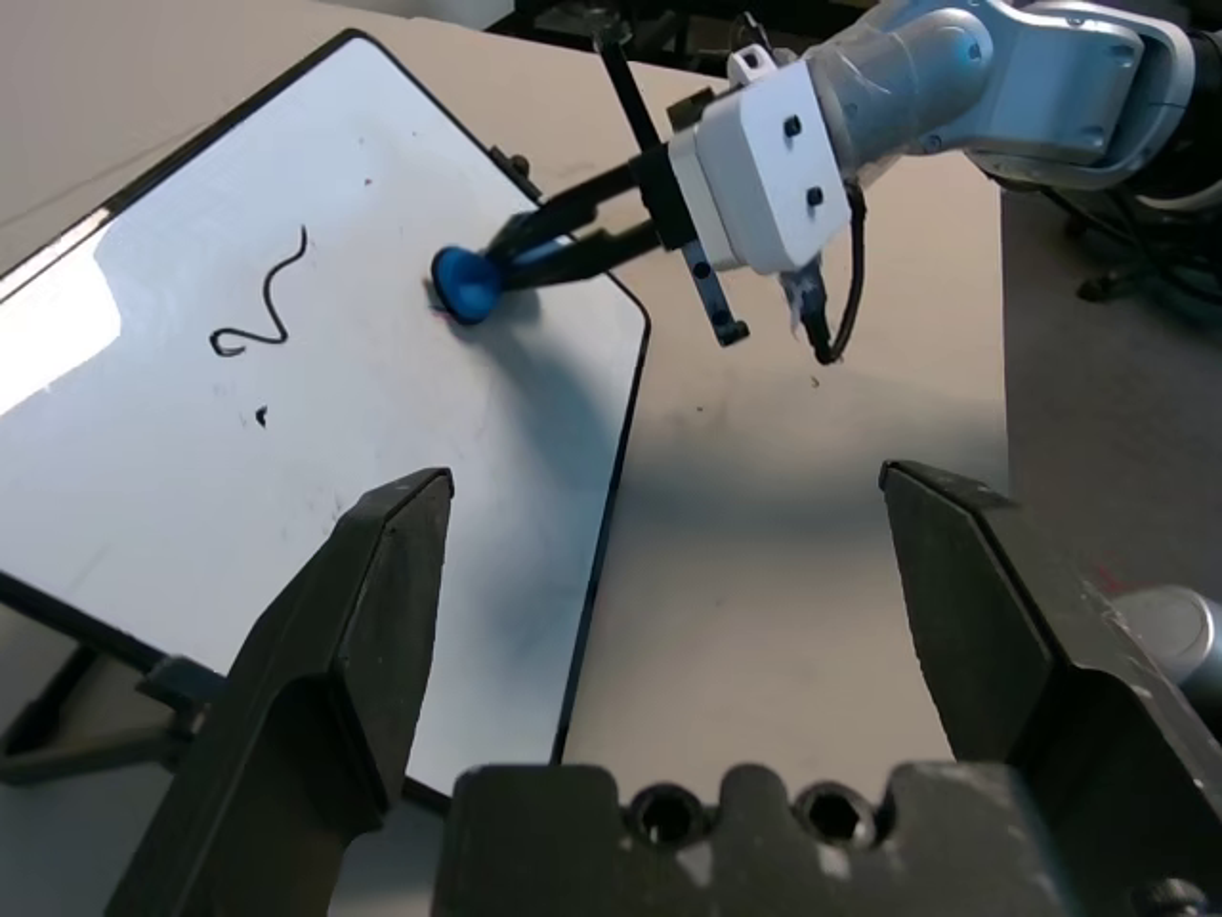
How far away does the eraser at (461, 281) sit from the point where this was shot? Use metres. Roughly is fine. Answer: About 0.14 metres
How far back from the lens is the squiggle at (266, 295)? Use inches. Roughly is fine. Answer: About 4 inches
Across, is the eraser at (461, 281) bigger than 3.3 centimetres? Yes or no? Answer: No
